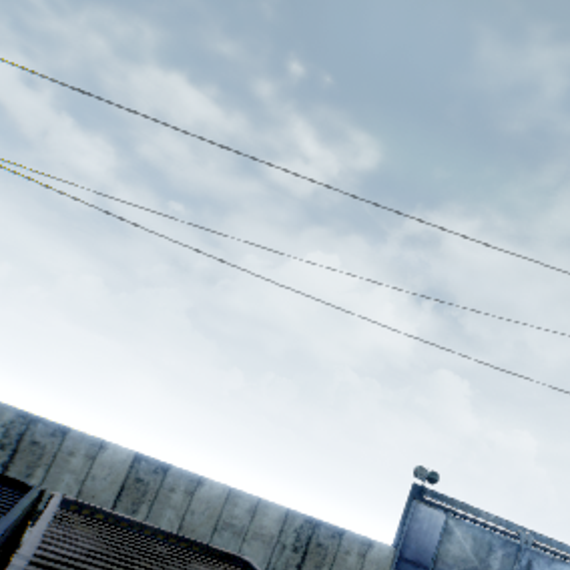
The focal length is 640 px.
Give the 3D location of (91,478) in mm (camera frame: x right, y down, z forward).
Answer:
(-6528, 6833, 23350)

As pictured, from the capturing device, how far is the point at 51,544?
5.62 m

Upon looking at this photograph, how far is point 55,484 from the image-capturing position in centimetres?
2306

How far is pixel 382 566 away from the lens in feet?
82.6

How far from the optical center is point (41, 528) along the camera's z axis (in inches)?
214

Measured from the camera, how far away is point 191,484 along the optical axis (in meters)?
24.1

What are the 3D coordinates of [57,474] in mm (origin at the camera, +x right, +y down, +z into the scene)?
(-7580, 6584, 23126)

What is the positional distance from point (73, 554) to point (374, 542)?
72.7 ft

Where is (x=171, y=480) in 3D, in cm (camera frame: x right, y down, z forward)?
(-392, 720, 2397)

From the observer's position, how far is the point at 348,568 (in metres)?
24.8

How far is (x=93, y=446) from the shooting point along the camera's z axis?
77.4ft

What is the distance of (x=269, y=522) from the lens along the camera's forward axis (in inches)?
964

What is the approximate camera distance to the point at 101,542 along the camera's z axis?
21.4 feet
